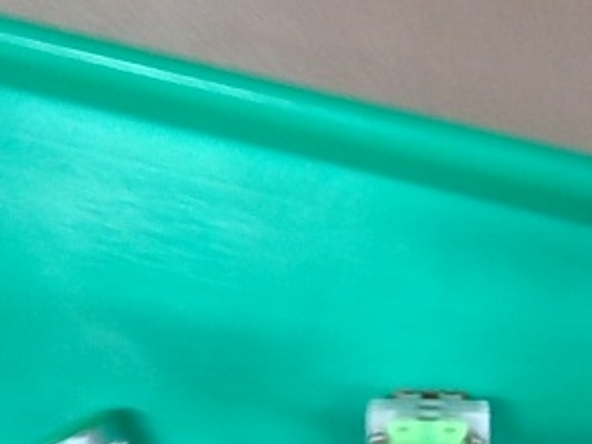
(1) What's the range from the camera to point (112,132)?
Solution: 0.264 m or so.
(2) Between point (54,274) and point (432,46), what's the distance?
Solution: My estimate is 0.142 m.
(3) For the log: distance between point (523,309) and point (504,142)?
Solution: Estimated: 0.059 m.
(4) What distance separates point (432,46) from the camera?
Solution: Its depth is about 0.245 m.
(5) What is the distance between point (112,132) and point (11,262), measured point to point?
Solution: About 0.055 m, straight-line.
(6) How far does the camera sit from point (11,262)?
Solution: The camera is 0.275 m from point (11,262).
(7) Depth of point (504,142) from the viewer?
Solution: 0.220 m or so.
